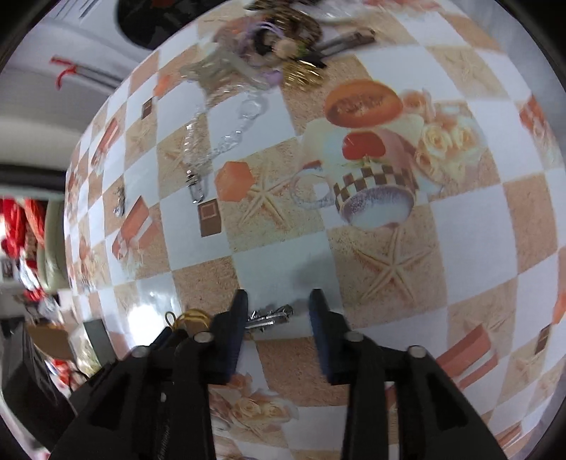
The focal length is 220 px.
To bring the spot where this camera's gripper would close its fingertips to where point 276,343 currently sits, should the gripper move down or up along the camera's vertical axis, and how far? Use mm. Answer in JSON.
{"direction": "down", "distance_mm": 34}

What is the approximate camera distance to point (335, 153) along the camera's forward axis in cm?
12.4

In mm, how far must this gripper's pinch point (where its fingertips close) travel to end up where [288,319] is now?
17

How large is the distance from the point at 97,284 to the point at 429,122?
421mm

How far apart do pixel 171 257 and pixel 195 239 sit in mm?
34

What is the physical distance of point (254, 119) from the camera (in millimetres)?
142

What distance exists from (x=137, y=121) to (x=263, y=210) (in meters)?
0.215

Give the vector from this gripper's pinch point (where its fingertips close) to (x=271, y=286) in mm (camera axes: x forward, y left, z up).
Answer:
(11, 5, 7)

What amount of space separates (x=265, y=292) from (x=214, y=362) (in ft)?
0.245

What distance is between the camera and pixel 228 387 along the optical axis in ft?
0.513

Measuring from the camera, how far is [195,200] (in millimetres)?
161

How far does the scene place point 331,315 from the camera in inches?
3.77

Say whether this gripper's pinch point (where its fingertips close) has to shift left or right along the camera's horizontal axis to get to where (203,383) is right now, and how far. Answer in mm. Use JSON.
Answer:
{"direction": "left", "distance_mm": 25}

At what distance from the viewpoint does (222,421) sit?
162 mm

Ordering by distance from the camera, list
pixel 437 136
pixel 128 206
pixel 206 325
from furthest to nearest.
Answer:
pixel 128 206, pixel 206 325, pixel 437 136

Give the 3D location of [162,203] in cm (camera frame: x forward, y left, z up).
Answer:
(17.6, 10.5, 3.5)

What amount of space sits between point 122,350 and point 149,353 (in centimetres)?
25.5

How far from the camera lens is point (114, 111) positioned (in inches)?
8.73

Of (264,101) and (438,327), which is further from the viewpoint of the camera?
(264,101)

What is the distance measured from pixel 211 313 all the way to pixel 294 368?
0.076 meters

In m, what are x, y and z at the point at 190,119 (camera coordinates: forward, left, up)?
(0.165, 0.079, 0.111)

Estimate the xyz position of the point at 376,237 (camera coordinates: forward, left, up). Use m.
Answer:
(0.117, -0.057, 0.002)

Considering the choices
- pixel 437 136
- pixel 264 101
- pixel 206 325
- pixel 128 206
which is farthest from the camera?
pixel 128 206

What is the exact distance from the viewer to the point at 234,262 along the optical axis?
15.0 cm

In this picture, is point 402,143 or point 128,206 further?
point 128,206

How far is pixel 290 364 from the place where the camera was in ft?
0.448

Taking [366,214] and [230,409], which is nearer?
[366,214]
